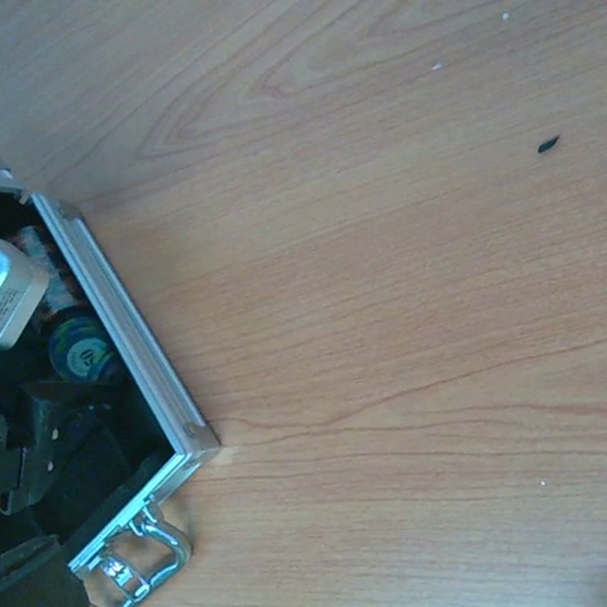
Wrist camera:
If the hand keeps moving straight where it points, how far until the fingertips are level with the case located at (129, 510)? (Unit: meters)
approx. 0.189m

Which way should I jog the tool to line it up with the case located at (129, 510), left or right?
left

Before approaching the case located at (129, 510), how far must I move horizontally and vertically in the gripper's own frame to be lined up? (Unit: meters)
left 0.127m and down 0.149m

